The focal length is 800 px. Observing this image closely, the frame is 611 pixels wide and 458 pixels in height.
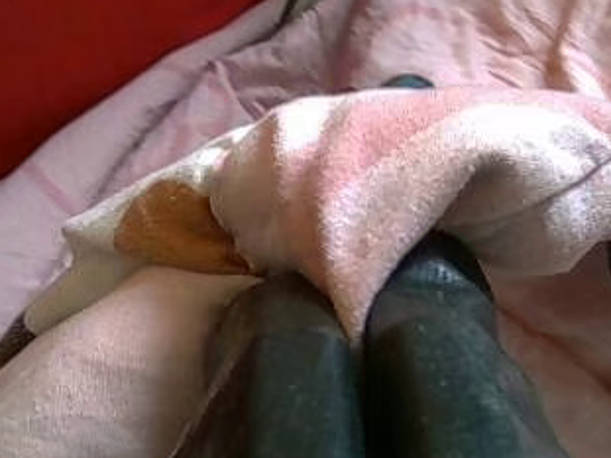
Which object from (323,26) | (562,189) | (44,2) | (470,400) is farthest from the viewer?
(323,26)

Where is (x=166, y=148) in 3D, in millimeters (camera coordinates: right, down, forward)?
(-91, -51, 514)

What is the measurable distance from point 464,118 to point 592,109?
0.058 feet

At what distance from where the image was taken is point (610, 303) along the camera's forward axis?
10.6cm

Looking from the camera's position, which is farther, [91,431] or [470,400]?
[91,431]

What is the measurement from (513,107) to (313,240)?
0.092 ft

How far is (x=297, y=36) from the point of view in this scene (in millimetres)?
595

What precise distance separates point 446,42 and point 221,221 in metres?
0.492

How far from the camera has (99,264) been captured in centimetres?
11.4

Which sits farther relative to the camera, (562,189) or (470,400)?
(562,189)

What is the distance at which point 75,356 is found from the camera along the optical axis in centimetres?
9.8

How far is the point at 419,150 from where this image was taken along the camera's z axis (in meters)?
0.080

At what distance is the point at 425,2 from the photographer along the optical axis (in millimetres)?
585

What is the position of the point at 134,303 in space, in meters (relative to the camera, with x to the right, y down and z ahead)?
(-0.023, 0.010, 0.104)

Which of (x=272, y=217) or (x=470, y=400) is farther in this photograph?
(x=272, y=217)

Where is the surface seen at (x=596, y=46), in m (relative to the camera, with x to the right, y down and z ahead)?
(0.201, -0.126, 0.547)

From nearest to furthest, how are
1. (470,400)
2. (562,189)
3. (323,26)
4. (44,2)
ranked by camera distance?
(470,400) < (562,189) < (44,2) < (323,26)

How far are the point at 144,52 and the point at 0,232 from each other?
0.617ft

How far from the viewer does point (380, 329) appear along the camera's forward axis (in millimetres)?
72

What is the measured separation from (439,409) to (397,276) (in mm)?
20

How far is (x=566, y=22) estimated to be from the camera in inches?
22.42

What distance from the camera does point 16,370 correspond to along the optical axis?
0.105m
